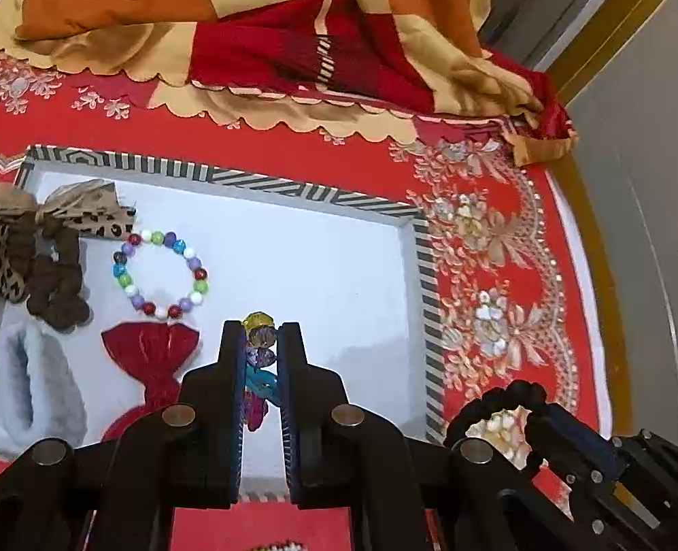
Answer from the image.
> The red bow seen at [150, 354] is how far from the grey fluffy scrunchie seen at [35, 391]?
8.2cm
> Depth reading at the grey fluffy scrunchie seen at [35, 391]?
18.7cm
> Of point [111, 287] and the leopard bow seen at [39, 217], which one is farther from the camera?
point [111, 287]
